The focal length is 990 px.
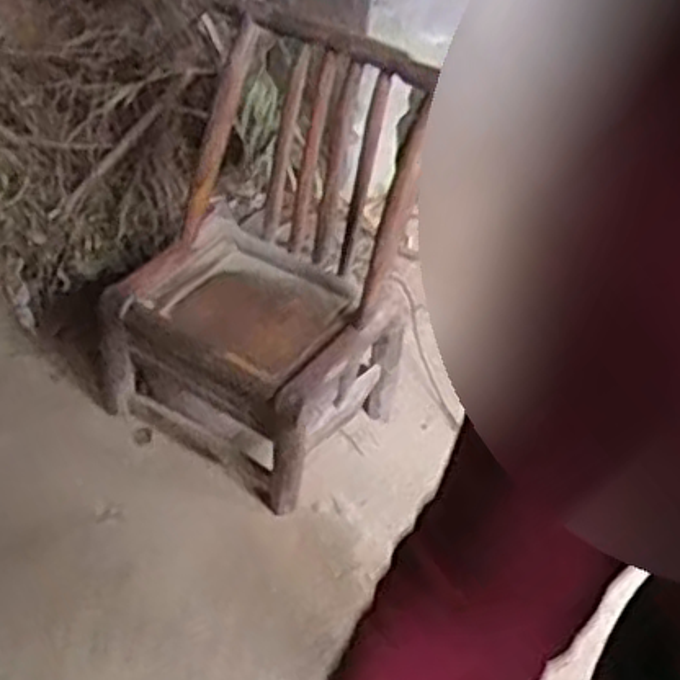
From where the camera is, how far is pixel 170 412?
4.826ft

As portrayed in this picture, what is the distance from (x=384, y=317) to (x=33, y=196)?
2.392 ft

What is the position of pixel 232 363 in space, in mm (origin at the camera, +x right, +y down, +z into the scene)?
(-152, 34, 1395)

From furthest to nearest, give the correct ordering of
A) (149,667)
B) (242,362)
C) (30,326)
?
(30,326)
(242,362)
(149,667)

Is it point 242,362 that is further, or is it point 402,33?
point 402,33

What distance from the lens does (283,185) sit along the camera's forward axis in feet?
5.042

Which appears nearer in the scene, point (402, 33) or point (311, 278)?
point (311, 278)

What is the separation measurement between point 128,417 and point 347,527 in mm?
385

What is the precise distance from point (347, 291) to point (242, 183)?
0.573 m

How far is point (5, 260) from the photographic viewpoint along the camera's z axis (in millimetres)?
1710

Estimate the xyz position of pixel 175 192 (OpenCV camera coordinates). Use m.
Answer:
(-0.292, -0.262, 1.759)

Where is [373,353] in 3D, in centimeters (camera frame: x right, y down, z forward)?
(4.9, 2.1, 146.2)

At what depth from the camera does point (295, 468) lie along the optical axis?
1367 mm

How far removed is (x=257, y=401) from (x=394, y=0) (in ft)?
2.582

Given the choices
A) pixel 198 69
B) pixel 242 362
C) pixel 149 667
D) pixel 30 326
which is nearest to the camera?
pixel 149 667

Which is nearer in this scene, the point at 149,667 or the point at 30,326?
the point at 149,667

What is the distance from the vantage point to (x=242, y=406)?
1327 mm

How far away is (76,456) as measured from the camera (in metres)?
1.487

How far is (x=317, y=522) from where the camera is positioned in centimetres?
145.7

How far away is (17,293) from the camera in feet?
5.521

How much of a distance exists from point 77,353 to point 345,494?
500 millimetres

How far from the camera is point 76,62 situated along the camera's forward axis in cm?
201.2

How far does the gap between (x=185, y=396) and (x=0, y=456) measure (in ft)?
0.985
